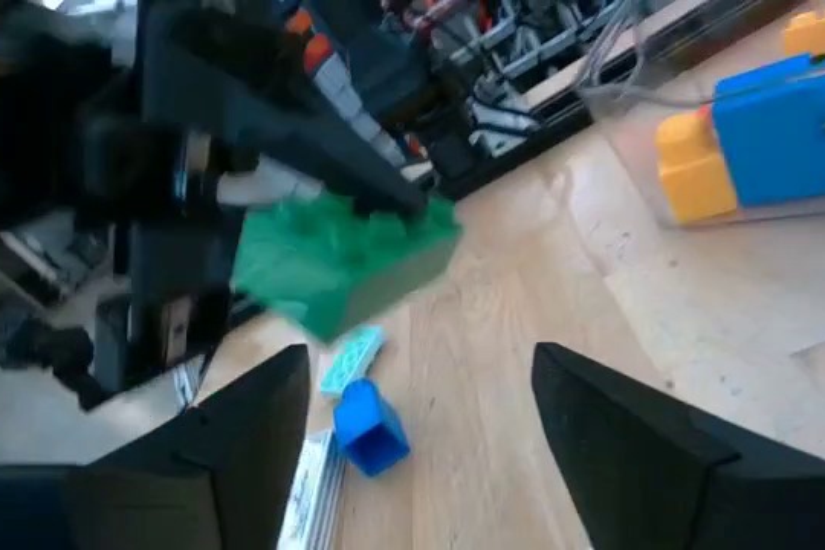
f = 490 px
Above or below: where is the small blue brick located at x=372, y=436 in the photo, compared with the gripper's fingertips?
below
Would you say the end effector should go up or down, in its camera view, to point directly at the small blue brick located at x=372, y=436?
down
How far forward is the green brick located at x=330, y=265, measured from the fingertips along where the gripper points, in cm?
0.9
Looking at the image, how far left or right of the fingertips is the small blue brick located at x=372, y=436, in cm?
1.1 to the left
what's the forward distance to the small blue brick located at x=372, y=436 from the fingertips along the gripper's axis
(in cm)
14.5
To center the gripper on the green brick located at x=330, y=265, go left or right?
left
